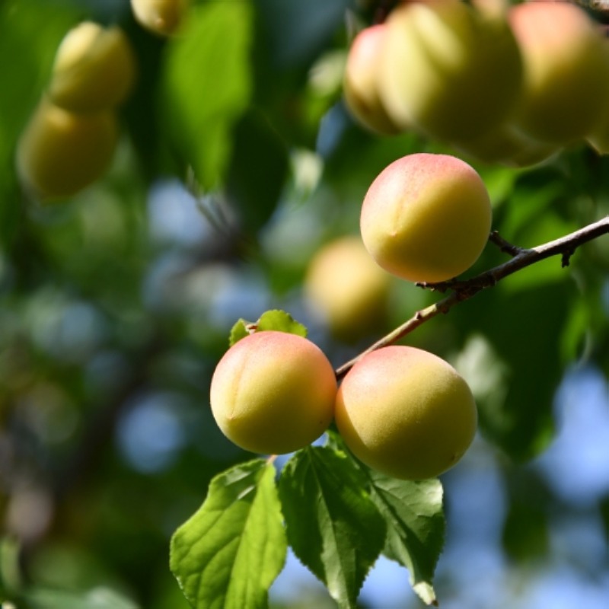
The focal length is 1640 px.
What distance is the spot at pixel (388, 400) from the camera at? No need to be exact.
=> Around 46 cm.
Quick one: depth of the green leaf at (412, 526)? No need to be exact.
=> Roughly 50 cm.
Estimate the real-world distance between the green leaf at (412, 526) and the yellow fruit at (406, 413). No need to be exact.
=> The distance is about 6 cm.
